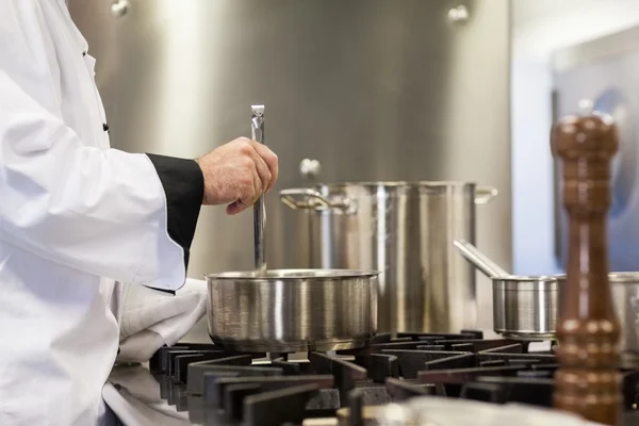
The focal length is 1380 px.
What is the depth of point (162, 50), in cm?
259.7
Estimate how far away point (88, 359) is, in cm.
185.0
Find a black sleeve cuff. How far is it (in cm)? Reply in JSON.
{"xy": [180, 197], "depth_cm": 177.7}
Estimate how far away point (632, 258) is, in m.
2.658
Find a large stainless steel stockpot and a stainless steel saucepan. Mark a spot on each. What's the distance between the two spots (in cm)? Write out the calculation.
Large stainless steel stockpot: at (399, 246), depth: about 232.0 cm
Stainless steel saucepan: at (289, 299), depth: about 181.6 cm
Difference across the image: about 18.4 cm
Depth difference = 232.0 - 181.6 = 50.4 cm
Distance = sqrt(difference across the image^2 + depth difference^2) = sqrt(18.4^2 + 50.4^2) = 53.7 cm
